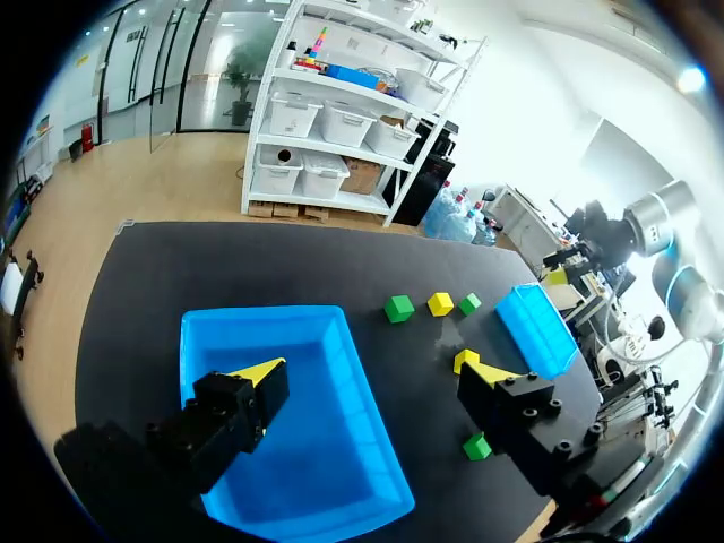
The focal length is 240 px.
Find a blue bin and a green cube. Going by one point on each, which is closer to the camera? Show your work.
Blue bin: pixel (310, 460), depth ~ 19.0 cm
Green cube: pixel (398, 310), depth ~ 34.4 cm
Compare the depths: 19.0 < 34.4
Closer to the camera: blue bin
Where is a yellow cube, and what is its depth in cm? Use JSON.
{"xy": [441, 304], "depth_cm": 39.0}
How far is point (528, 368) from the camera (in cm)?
40.9
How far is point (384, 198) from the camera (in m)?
1.931
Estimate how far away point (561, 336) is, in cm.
46.1
